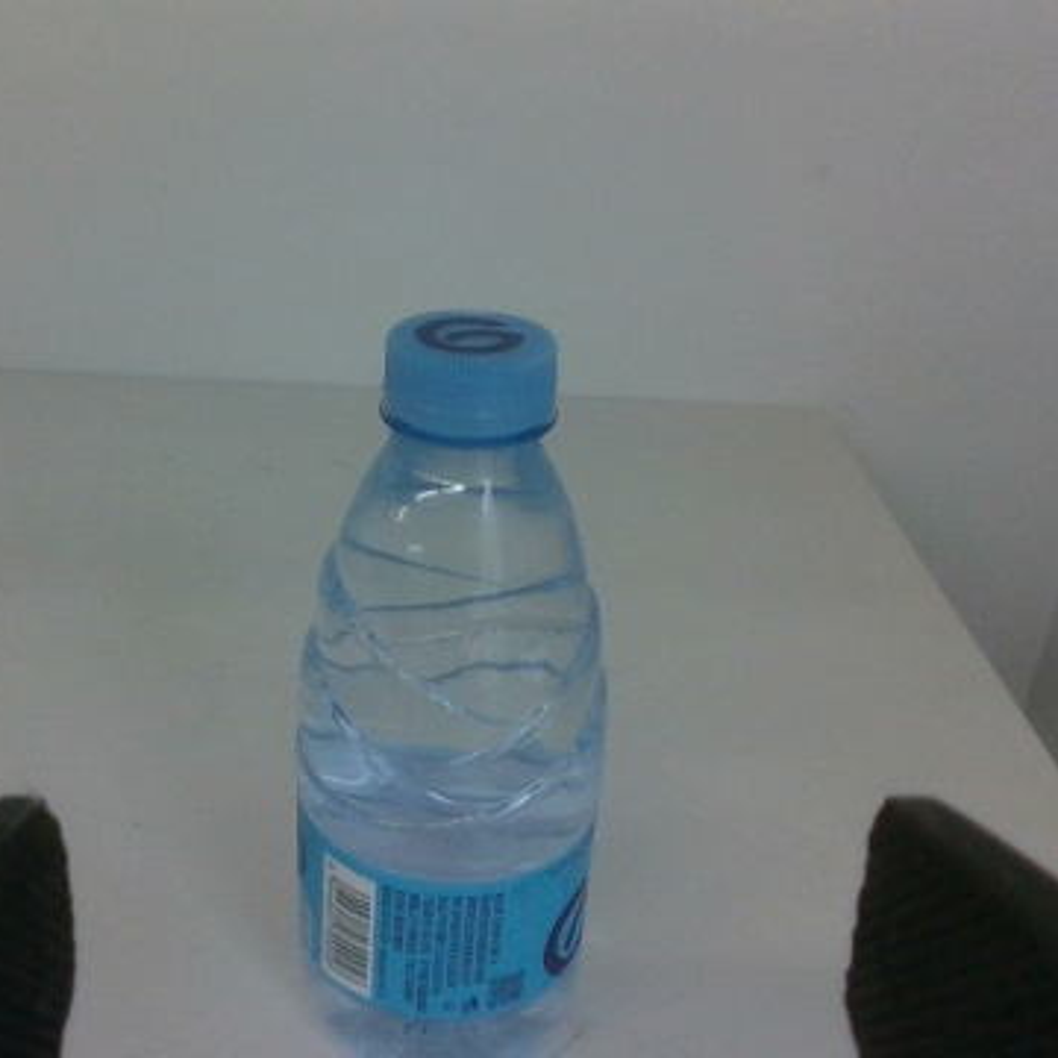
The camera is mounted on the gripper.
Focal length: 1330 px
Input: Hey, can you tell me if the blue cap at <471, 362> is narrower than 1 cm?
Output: no
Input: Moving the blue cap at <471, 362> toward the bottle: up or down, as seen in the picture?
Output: down
